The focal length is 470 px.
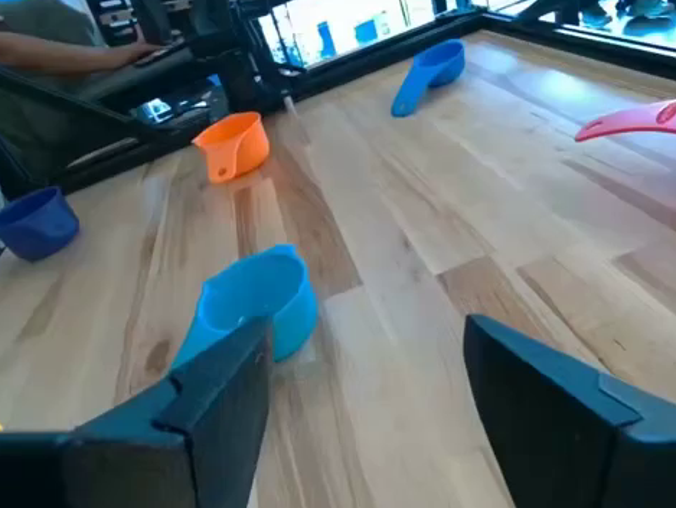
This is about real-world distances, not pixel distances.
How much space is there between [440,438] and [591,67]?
0.434m

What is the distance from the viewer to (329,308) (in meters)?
0.314

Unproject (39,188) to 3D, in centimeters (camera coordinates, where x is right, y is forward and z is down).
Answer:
(-45.0, 69.2, -9.9)

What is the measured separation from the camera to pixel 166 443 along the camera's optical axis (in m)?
0.052

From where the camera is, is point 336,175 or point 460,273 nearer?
point 460,273

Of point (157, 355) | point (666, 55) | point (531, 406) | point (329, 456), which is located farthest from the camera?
point (666, 55)

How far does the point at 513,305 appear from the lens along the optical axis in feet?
0.880

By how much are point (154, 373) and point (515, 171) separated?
309 mm

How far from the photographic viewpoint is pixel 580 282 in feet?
0.873

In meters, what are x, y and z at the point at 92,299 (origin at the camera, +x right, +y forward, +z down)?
(-0.223, 0.420, 0.041)

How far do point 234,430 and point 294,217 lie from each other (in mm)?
356

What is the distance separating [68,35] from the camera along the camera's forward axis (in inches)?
49.44

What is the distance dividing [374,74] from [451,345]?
0.529 metres

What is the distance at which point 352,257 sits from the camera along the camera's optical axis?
1.148 ft

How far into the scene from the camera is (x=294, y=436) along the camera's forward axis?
243 mm

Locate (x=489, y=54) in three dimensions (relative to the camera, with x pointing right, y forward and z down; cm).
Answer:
(19.5, 60.4, -25.7)

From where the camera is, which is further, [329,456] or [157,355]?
[157,355]

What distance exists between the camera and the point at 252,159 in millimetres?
530

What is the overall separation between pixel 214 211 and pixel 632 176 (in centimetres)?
37.0

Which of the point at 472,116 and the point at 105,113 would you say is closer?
the point at 472,116

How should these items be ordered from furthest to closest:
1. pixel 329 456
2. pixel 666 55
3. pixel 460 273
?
pixel 666 55 → pixel 460 273 → pixel 329 456

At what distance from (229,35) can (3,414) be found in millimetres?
516

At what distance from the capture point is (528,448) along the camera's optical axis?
0.080 meters
